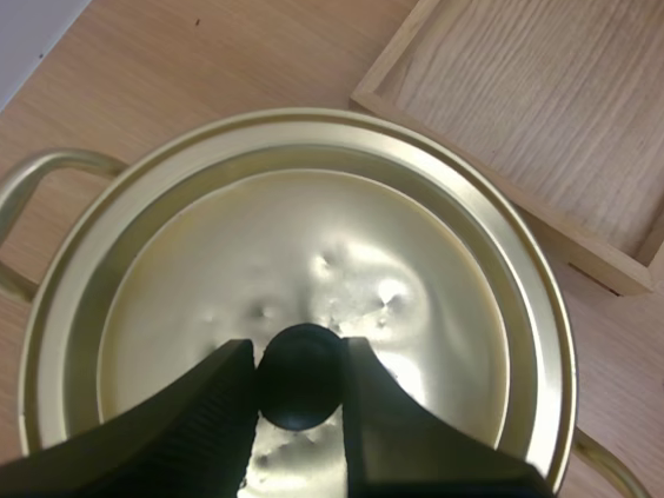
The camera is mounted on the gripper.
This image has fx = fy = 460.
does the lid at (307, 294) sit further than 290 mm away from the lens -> No
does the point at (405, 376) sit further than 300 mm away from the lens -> No
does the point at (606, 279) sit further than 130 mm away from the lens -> Yes
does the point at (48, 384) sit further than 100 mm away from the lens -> Yes
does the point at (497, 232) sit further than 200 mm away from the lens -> No
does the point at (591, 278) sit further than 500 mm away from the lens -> No
